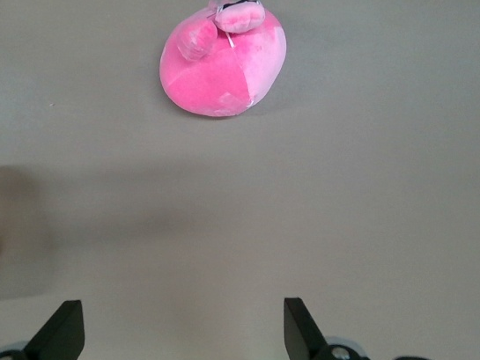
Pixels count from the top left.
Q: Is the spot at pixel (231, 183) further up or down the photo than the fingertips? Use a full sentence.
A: In the photo, the spot at pixel (231, 183) appears further up.
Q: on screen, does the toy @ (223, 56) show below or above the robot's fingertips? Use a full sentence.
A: The toy @ (223, 56) appears above the robot's fingertips in the shot.
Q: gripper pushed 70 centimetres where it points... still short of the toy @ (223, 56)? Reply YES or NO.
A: NO
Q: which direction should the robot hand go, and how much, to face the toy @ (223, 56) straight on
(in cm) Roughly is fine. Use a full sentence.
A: The gripper is lined up with the toy @ (223, 56) once it moves 3 centimetres right and 18 centimetres up.
